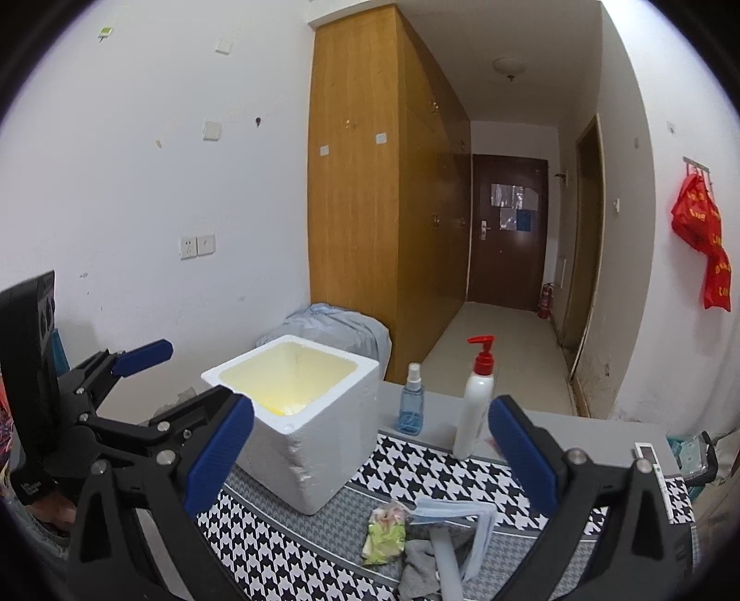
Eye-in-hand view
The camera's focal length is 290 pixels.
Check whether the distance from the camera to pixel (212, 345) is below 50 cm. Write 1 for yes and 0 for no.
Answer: 0
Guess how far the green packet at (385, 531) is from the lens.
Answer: 25.4 cm.
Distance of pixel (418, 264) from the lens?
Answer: 175.2 cm.
